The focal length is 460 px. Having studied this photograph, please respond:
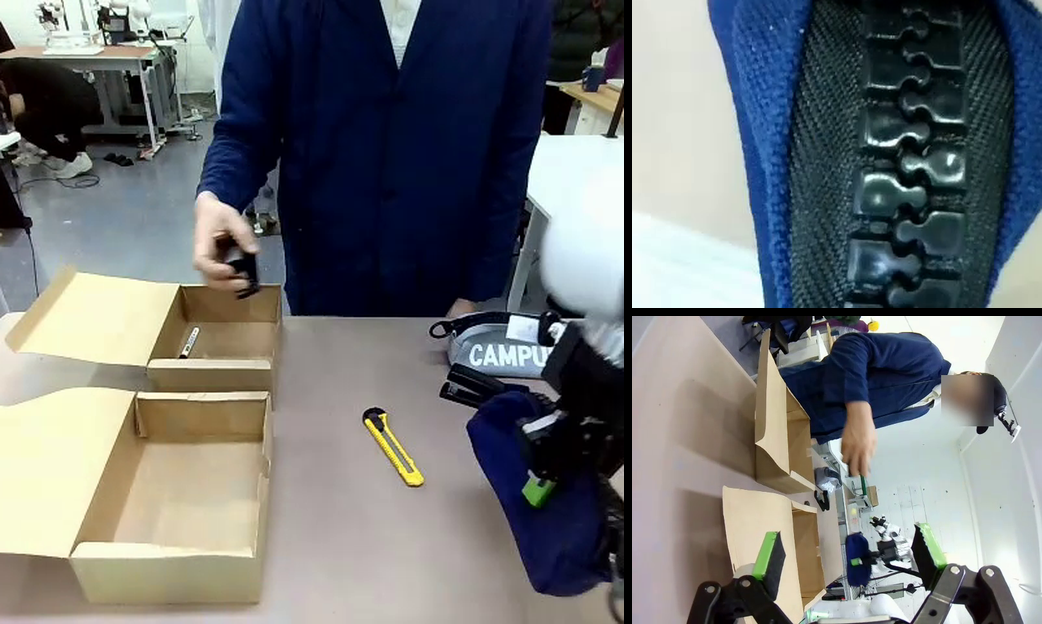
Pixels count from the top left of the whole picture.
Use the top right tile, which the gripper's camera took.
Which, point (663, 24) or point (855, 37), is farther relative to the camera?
point (663, 24)

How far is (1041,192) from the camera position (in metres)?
0.07

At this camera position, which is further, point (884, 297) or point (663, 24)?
point (663, 24)

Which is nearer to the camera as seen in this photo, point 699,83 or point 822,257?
point 822,257

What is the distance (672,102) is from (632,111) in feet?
0.11

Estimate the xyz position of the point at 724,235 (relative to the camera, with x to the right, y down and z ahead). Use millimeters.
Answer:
(-77, 55, 305)

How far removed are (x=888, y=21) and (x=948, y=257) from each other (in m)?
0.03

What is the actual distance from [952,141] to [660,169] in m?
0.27

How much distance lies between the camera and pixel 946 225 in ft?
0.20

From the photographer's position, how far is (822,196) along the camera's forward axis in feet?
0.20

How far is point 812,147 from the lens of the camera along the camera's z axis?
0.06 meters

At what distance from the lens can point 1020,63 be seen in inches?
2.50

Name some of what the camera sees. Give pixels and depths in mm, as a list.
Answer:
- pouch (789, 141): 62 mm

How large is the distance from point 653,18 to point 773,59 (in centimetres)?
22.4

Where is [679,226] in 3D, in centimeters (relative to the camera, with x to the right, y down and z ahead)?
(-11.2, 5.0, 31.1)

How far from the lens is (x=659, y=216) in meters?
0.31

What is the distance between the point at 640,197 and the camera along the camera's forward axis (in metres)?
0.31

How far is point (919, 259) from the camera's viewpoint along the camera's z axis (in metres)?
0.06
